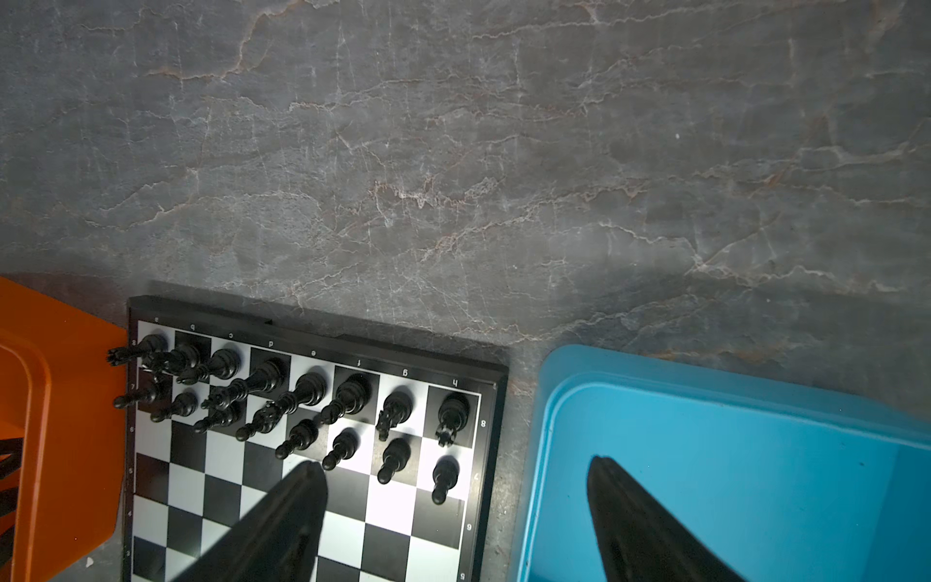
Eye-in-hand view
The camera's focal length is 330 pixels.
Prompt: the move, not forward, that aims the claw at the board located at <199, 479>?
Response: left by 18.3 cm and down by 13.5 cm

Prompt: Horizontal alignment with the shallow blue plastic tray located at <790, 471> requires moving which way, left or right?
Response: right

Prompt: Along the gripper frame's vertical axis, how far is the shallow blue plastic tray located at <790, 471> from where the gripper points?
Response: down by 7.5 cm

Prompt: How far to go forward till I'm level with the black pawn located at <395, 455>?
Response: 7.3 cm

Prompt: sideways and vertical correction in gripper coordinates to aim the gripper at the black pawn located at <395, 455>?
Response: left by 3.4 cm and down by 8.6 cm

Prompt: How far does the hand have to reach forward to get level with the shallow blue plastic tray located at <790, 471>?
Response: 5.3 cm

